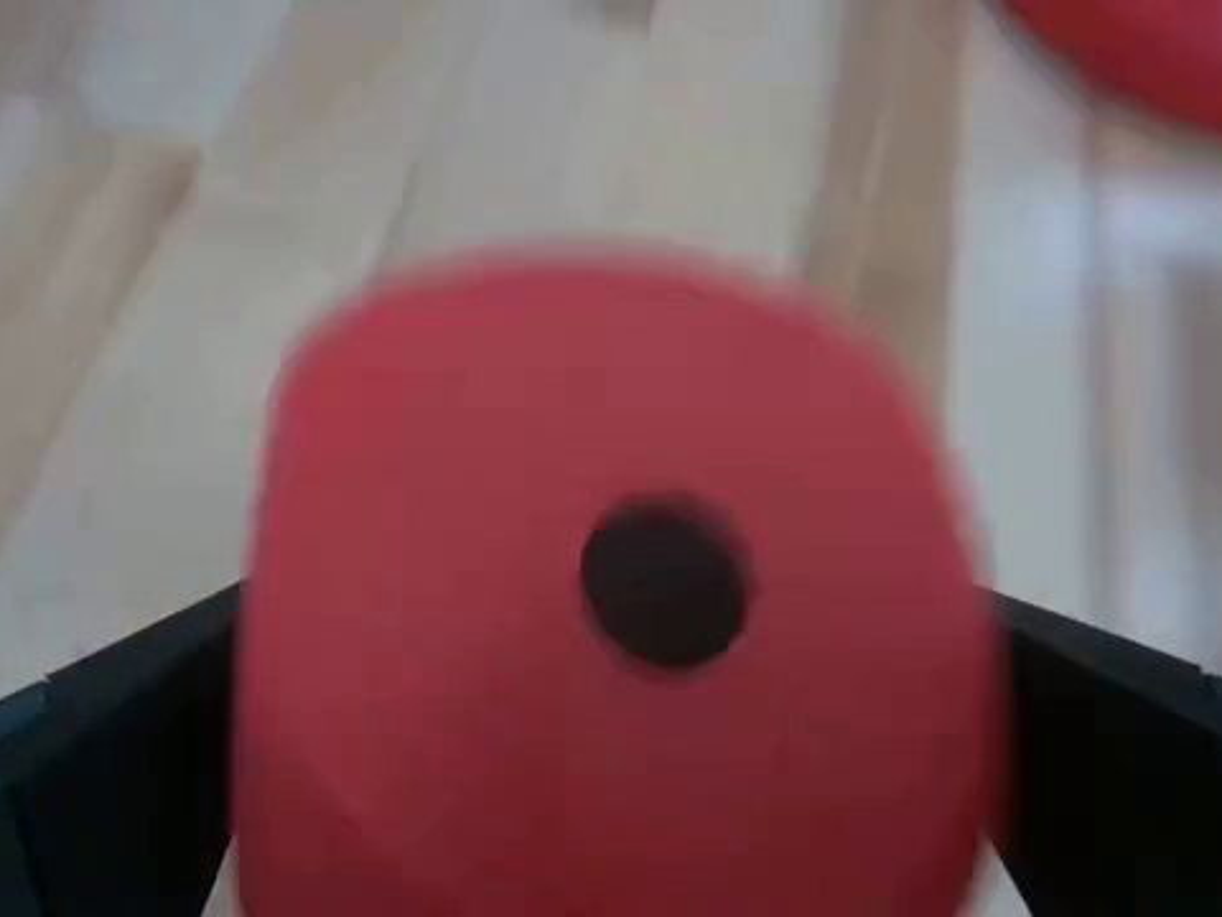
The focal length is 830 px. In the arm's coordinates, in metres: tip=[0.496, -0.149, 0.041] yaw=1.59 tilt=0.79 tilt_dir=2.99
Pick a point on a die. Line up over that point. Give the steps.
Die: pixel (474, 510)
Going straight down, the gripper lands at: (605, 610)
Offset right in the image ≈ -0.021 m
Offset up in the image ≈ -0.001 m
Image right, in the arm's axes = (cos(yaw), sin(yaw)) = (cos(1.59), sin(1.59)) = (-0.019, 1.000)
Image up, in the arm's axes = (-sin(yaw), cos(yaw)) = (-1.000, -0.019)
Move = offset right * image right + offset up * image up = -0.021 * (-0.019, 1.000) + (-0.001) * (-1.000, -0.019) = (0.001, -0.021) m
Target = tip + move = (0.496, -0.149) + (0.001, -0.021) = (0.497, -0.170) m
Length of the move = sqrt(0.001^2 + (-0.021)^2) = 0.021 m
Lined up to begin with (within 0.02 m)? 0.021 >= 0.02, so no
